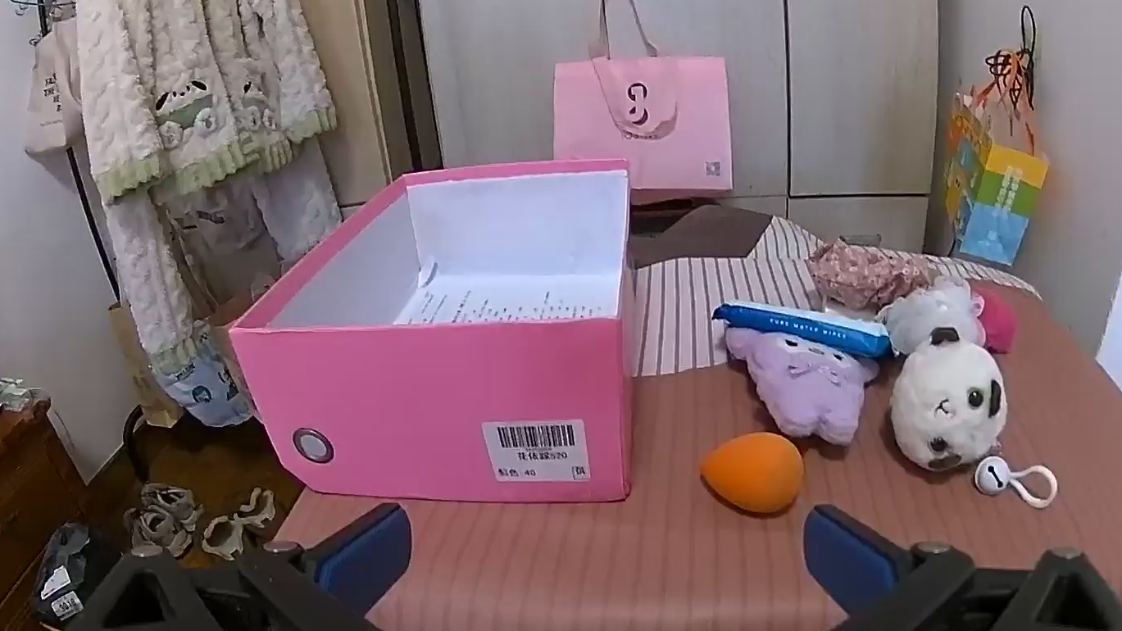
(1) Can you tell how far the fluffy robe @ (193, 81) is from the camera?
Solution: Approximately 0.79 m
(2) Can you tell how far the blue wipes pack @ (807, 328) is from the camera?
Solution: Approximately 0.38 m
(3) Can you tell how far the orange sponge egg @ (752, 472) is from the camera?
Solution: Approximately 0.29 m
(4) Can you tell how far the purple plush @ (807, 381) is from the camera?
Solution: Approximately 0.32 m
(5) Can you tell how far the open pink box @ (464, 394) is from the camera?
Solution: Approximately 0.28 m
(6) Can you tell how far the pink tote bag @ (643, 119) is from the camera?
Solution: Approximately 1.01 m
